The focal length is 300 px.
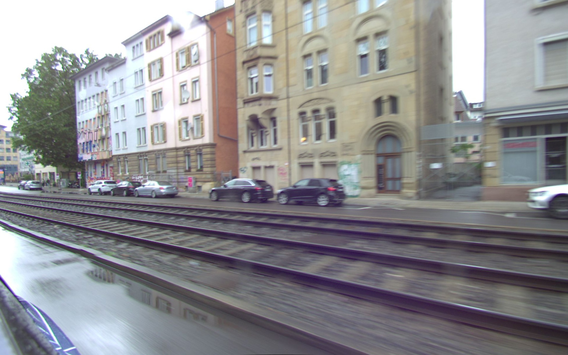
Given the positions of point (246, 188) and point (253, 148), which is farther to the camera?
point (253, 148)

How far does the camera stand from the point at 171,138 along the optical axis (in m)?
29.4

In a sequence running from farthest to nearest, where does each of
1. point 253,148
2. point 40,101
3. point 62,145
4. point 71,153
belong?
point 71,153 → point 62,145 → point 40,101 → point 253,148

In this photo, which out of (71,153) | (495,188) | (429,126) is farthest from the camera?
(71,153)

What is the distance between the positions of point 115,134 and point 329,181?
32.7 m

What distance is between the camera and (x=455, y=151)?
1011 inches

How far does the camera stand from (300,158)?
66.5ft

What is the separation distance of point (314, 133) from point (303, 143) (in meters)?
0.96

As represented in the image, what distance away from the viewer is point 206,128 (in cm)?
2639

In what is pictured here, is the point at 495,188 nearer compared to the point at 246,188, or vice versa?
the point at 495,188

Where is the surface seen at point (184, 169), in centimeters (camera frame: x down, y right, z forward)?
(-70, -925, 2873)

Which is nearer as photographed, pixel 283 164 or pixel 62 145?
pixel 283 164

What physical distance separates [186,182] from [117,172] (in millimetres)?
14293

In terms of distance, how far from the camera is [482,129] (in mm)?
14118

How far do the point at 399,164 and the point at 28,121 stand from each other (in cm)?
5344

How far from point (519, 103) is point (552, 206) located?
18.2 feet

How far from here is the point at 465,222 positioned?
6.85 metres

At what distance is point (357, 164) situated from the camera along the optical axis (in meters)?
17.7

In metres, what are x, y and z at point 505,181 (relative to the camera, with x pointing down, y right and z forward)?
(0.21, 10.34, 13.52)

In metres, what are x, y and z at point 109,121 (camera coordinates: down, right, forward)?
(-7.48, -23.70, 41.07)

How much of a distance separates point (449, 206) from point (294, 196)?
7364mm

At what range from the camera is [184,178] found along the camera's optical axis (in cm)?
2873

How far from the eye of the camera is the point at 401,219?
7676 millimetres
